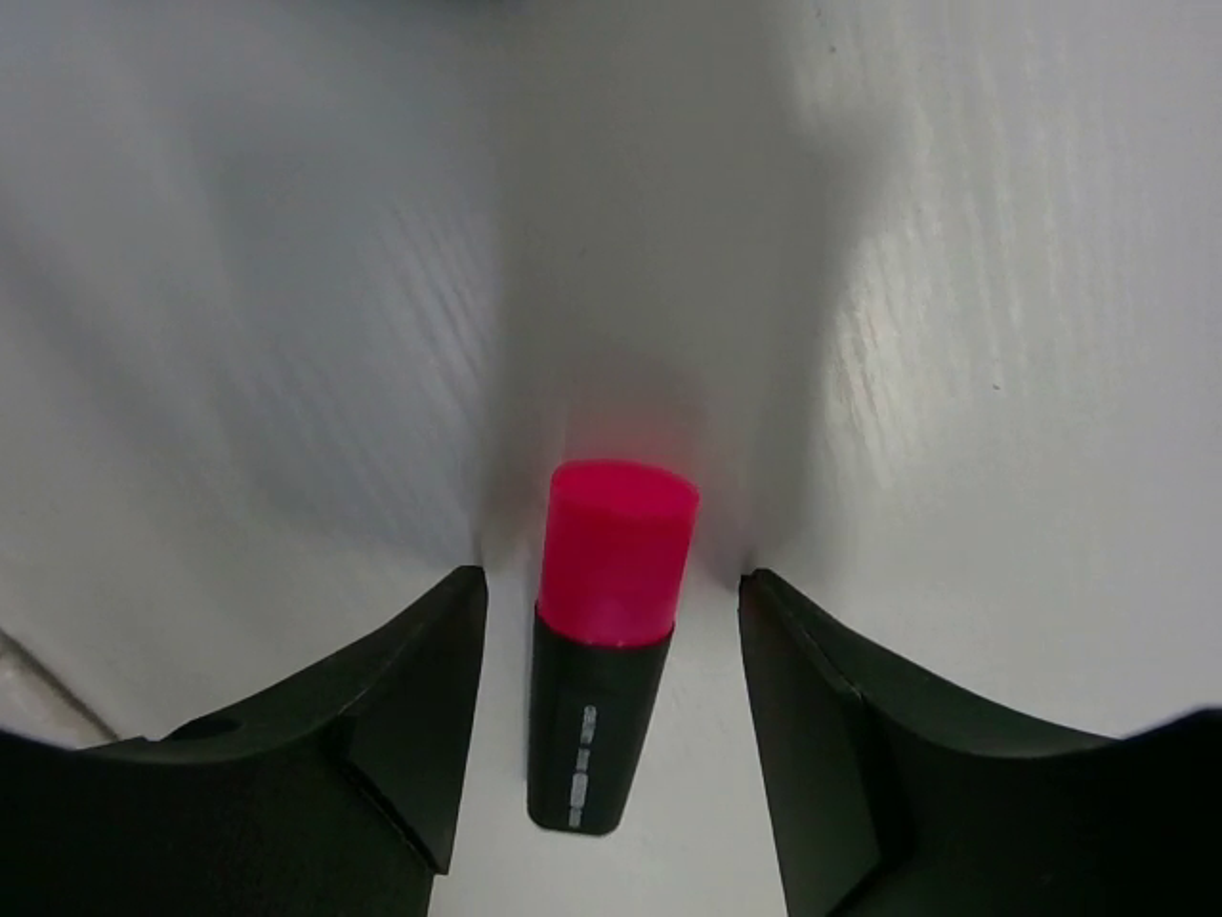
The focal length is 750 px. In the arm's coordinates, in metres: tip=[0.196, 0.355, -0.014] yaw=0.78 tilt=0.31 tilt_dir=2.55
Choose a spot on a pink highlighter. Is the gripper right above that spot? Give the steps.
Pink highlighter: at (621, 516)
Where the gripper would land: (610, 576)
Error right in the picture ~ 0.003 m
Error up in the picture ~ 0.023 m
Picture right, in the arm's axes = (cos(yaw), sin(yaw)) = (cos(0.78), sin(0.78)) = (0.711, 0.703)
Picture up, in the arm's axes = (-sin(yaw), cos(yaw)) = (-0.703, 0.711)
Move = error right * picture right + error up * picture up = 0.003 * (0.711, 0.703) + 0.023 * (-0.703, 0.711) = (-0.014, 0.018) m
New position = tip + move = (0.196, 0.355) + (-0.014, 0.018) = (0.182, 0.373) m
Length of the move = sqrt((-0.014)**2 + 0.018**2) = 0.023 m
Lined up (within 0.02 m)? 0.023 >= 0.02, so no
